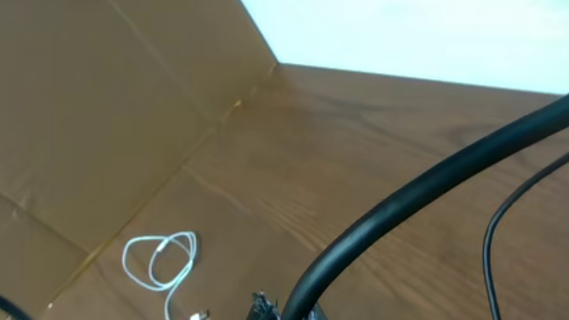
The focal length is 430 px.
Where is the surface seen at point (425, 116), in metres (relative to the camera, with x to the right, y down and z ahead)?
(0.216, -0.066, 0.661)

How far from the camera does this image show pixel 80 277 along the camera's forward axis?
0.841m

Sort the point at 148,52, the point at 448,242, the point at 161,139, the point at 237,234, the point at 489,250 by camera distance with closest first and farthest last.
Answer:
the point at 489,250 → the point at 448,242 → the point at 237,234 → the point at 148,52 → the point at 161,139

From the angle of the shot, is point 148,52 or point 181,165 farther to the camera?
point 181,165

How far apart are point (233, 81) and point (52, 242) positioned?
505 millimetres

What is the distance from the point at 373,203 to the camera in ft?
1.967

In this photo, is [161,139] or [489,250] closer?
[489,250]

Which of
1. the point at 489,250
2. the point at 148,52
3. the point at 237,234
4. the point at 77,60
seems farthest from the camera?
the point at 148,52

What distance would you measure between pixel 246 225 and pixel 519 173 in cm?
40.2

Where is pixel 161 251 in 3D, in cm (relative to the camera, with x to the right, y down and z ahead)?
(-22.5, 16.8, 76.4)

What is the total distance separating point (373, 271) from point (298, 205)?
7.08 inches

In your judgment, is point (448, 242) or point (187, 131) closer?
point (448, 242)

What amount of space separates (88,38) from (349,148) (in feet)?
1.667

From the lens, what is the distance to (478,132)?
59.0 cm

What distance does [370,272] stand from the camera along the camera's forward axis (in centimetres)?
52.7

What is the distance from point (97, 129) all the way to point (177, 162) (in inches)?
7.26

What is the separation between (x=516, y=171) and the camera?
522 mm

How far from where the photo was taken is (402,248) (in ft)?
1.731

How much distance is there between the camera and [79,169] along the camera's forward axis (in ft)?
2.647

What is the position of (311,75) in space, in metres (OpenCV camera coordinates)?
(0.057, -0.178, 0.908)

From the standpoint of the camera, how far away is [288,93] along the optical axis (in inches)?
35.78

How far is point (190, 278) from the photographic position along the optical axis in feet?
2.232

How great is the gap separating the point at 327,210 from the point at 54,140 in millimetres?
519
